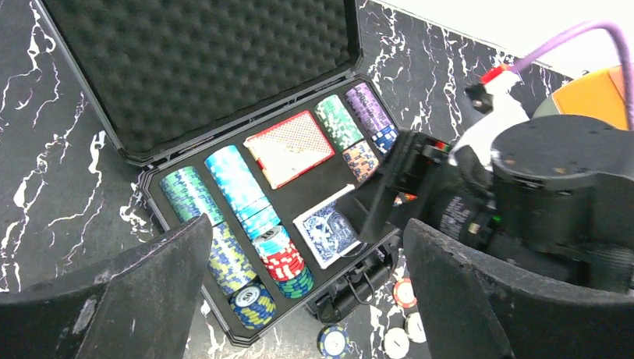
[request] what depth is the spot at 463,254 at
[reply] It's roughly 0.099 m from the lens.
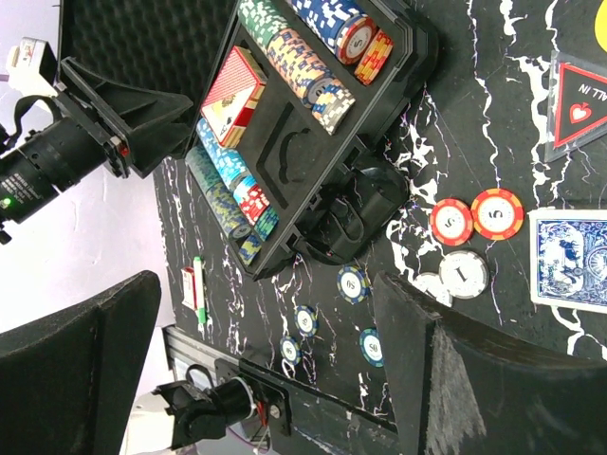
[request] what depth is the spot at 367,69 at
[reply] It's roughly 0.321 m from the lens.
